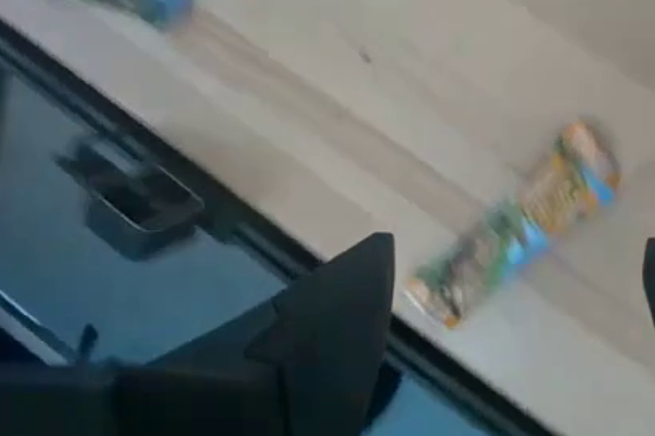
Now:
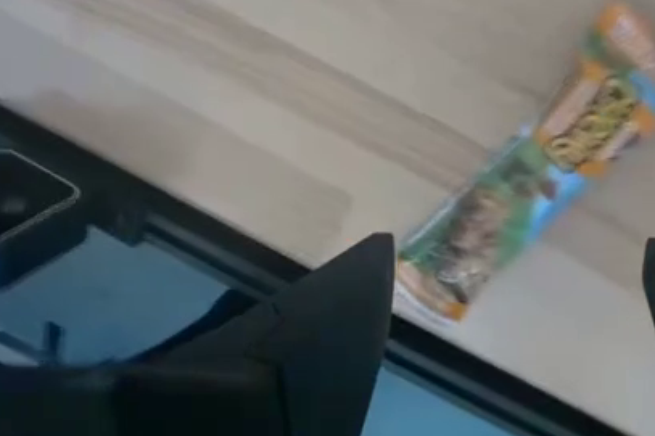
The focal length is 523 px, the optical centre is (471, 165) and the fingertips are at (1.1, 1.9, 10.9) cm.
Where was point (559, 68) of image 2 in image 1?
[538, 158]
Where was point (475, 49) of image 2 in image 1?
[484, 138]
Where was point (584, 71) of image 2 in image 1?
[553, 162]
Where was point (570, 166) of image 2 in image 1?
[539, 225]
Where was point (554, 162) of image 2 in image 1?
[529, 221]
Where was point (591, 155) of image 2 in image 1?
[552, 218]
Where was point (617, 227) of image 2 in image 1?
[571, 274]
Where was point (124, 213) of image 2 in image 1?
[220, 217]
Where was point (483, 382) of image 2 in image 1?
[460, 381]
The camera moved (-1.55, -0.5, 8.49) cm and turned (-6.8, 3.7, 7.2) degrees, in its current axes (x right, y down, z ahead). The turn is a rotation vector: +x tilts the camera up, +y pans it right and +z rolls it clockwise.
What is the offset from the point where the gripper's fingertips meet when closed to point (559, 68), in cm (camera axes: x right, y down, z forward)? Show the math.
Same point in image 1: (538, 158)
Lens distortion: small
With the camera's turn undone = (538, 158) rotated by (6.8, -3.7, -7.2) degrees = (499, 90)
Shift in x = 499 - 559 = -60 px
Pixels from centre = 499 - 471 = 28 px
Depth = (focal length * move right - pixels from centre * move ahead) / shift = (523 * (-1.55) - 28 * 8.49) / (-60) = (-810.65 - 237.72) / (-60) = -1048.37 / (-60) = 17.5 cm
Right of the camera = (x - centre x) * depth / focal length = (559 - 471) * 17.5 / 523 = 2.9 cm
Down from the camera = (y - centre y) * depth / focal length = (68 - 165) * 17.5 / 523 = -3.2 cm
Offset = (right, down, depth) - fingertips = (2.9, -3.2, 17.5) - (1.1, 1.9, 10.9) = (1.8, -5.1, 6.6) cm
Between the fingers? no
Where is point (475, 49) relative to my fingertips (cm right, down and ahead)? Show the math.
Same point in image 1: (484, 138)
Lens distortion: small
With the camera's turn undone = (484, 138) rotated by (6.8, -3.7, -7.2) degrees = (443, 76)
Shift in x = 443 - 475 = -32 px
Pixels from centre = 443 - 471 = -28 px
Depth = (focal length * move right - pixels from centre * move ahead) / shift = (523 * (-1.55) - (-28) * 8.49) / (-32) = (-810.65 - (-237.72)) / (-32) = -572.93 / (-32) = 17.9 cm
Right of the camera = (x - centre x) * depth / focal length = (475 - 471) * 17.9 / 523 = 0.1 cm
Down from the camera = (y - centre y) * depth / focal length = (49 - 165) * 17.9 / 523 = -4.0 cm
Offset = (right, down, depth) - fingertips = (0.1, -4.0, 17.9) - (1.1, 1.9, 10.9) = (-1.0, -5.9, 7.0) cm
Between the fingers? no
